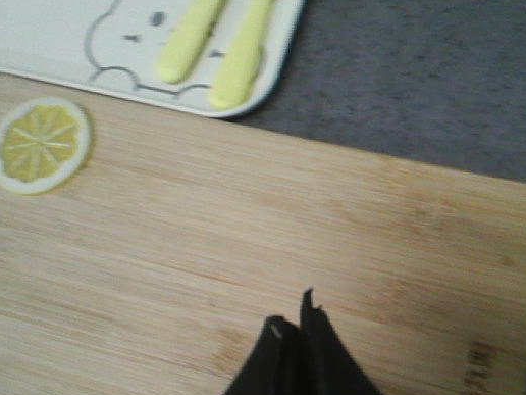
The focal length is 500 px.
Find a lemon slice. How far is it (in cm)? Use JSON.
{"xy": [41, 140], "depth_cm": 28.1}
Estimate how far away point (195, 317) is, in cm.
25.3
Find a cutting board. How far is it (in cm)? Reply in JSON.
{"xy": [122, 288], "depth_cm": 26.0}
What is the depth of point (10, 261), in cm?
26.9
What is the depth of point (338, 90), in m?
0.293
